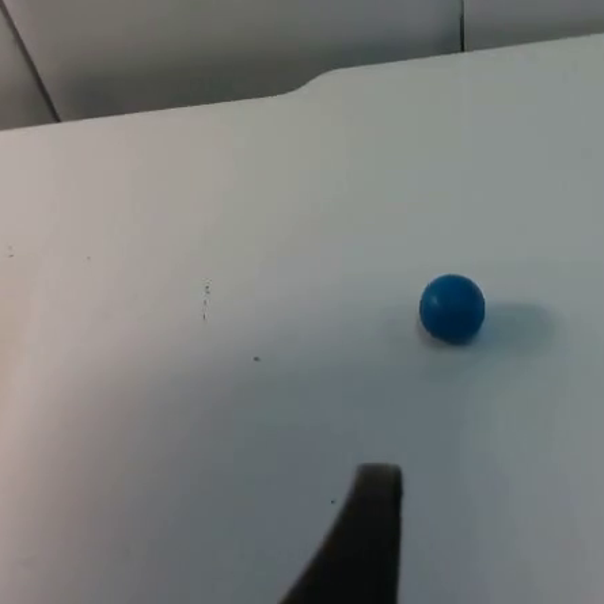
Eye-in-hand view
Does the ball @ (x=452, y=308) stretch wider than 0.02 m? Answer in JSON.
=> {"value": true}
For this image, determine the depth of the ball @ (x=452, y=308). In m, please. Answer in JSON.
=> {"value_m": 0.512}
